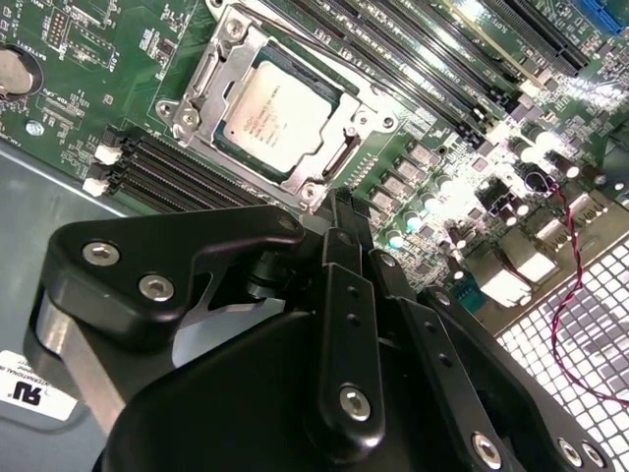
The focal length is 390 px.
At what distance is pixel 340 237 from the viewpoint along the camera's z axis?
12.6cm

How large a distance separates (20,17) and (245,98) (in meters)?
0.10

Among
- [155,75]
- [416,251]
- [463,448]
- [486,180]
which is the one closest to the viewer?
[463,448]

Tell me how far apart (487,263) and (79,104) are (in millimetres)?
227

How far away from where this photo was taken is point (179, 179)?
205mm

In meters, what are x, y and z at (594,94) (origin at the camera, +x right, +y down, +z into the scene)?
(0.133, -0.065, 0.182)

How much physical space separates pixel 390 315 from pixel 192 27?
0.15 metres

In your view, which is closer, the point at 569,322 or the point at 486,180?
the point at 569,322

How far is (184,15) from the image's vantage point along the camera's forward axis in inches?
6.62

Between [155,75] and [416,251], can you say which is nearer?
[155,75]

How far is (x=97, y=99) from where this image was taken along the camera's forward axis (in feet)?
0.62

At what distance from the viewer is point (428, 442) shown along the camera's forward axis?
0.230 feet

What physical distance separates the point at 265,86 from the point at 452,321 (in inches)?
5.04

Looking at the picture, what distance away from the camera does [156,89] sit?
185mm

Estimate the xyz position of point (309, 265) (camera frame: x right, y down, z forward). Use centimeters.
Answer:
(-0.1, 0.9, 11.6)

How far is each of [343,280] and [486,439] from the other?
0.04m

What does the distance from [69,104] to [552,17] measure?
226 millimetres

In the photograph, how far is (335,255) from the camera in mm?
114

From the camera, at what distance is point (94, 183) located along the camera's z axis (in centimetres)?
19.2

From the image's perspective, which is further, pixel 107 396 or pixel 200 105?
pixel 200 105

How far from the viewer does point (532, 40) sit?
0.17m

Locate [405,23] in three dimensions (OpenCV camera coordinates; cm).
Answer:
(4.0, -9.0, 16.6)

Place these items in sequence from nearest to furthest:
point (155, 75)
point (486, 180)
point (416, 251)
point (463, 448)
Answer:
point (463, 448)
point (155, 75)
point (486, 180)
point (416, 251)
